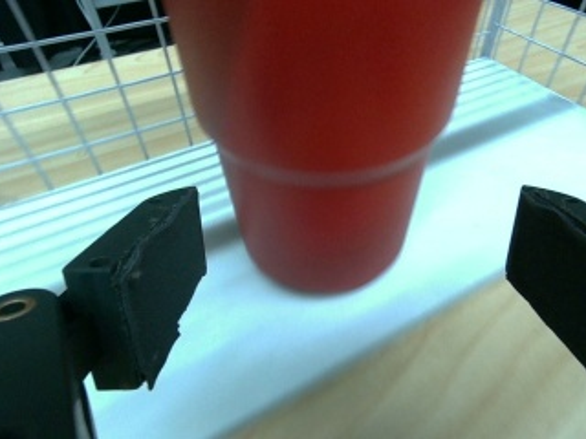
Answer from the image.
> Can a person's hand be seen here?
No, none is visible.
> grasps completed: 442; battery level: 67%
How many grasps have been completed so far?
So far, 442 grasps have been completed.
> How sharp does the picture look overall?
It is rather soft, with much of the scene looking blurry.
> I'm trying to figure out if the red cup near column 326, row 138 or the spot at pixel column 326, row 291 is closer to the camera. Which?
The red cup near column 326, row 138, it seems.
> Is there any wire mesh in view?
Yes, there is a wire mesh behind the white surface.
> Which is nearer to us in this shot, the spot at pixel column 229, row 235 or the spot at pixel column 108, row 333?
It's the spot at pixel column 108, row 333.
